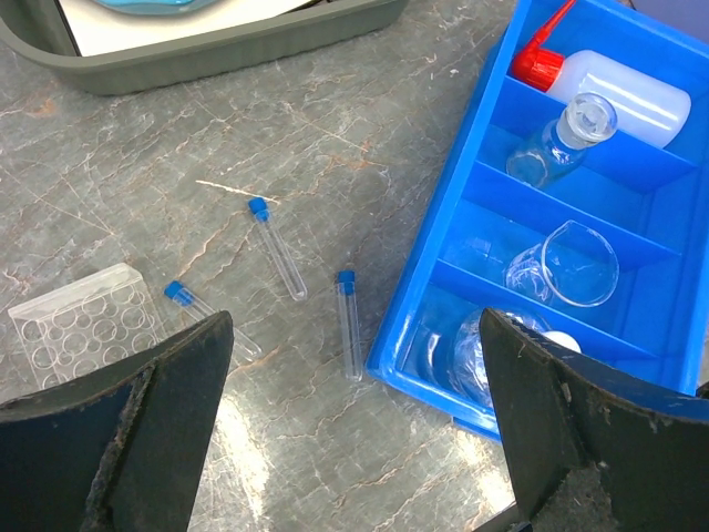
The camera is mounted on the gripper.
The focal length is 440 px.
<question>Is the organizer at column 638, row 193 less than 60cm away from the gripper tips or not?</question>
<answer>Yes</answer>
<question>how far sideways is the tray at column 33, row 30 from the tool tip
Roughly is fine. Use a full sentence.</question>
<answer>The horizontal offset in the image from the tool tip to the tray at column 33, row 30 is 25cm to the left.</answer>
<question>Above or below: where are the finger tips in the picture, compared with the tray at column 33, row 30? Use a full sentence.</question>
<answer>The finger tips appear below the tray at column 33, row 30 in the picture.</answer>
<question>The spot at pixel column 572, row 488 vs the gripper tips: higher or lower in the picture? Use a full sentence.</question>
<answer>In the picture, the spot at pixel column 572, row 488 appears lower than the gripper tips.</answer>
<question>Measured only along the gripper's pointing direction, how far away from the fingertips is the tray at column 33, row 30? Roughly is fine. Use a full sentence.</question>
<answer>Counting only the direction the gripper points, the tray at column 33, row 30 is ahead of the jaw tips by 27cm.</answer>
